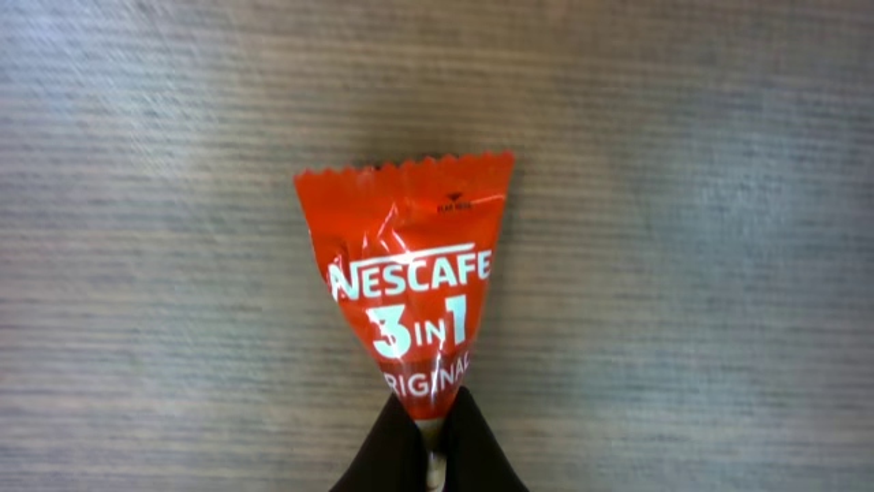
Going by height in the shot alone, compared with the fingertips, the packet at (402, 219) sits higher.
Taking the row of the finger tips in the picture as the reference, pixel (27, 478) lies below it.
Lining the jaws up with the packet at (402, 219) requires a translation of 0.5 cm left and 4.5 cm up.
